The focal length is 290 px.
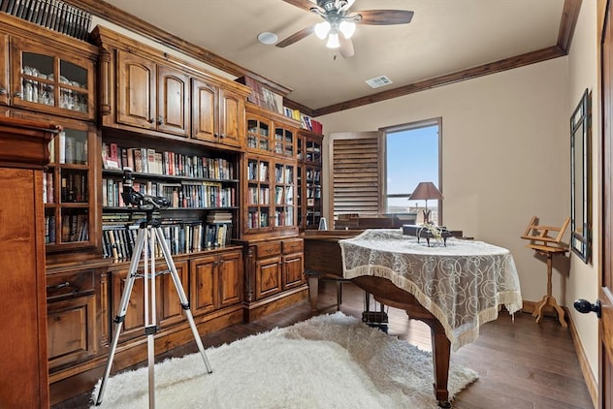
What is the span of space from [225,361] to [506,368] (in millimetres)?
2022

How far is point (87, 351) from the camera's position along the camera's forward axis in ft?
6.34

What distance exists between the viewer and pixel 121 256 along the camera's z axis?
7.53 ft

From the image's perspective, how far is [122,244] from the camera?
7.59 ft

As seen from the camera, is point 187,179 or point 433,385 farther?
point 187,179

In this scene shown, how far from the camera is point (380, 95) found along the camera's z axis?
4186 millimetres

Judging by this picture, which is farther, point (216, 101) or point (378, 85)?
point (378, 85)

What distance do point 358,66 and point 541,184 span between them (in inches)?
92.4

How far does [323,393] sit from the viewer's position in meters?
1.78

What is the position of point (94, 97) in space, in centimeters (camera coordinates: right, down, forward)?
(-149, -75, 208)

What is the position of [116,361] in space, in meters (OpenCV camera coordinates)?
(-1.35, 1.12, 2.10)

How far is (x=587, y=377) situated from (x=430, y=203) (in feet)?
7.77

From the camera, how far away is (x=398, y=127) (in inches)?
162

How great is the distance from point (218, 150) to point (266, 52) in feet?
3.75

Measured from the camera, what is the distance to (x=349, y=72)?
3546 millimetres

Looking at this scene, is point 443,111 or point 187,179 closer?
point 187,179

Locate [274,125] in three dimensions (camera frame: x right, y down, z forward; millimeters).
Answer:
(-381, -955, 3560)

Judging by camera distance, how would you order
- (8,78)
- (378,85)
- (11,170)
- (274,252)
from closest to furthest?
(11,170), (8,78), (274,252), (378,85)

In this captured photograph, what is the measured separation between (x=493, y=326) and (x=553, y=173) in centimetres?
169

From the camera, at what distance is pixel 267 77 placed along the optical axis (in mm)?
3667

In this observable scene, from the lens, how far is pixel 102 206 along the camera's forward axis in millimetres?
2152

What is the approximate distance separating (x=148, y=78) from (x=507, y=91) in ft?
11.9

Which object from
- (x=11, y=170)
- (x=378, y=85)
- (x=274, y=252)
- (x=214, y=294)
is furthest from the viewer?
(x=378, y=85)
